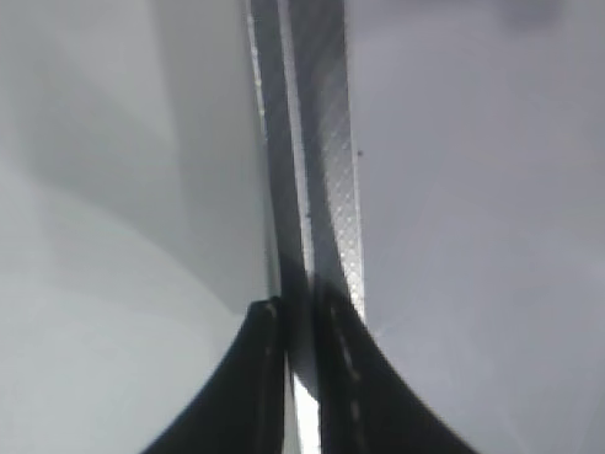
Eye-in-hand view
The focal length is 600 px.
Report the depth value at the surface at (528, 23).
11.3 cm
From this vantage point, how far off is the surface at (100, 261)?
13.3 cm
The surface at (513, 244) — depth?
13.4 cm
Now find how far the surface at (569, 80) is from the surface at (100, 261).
10.5 cm
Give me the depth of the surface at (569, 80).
11.9 cm
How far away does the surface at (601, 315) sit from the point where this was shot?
14.2 cm
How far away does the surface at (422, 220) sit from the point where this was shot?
13.1 cm
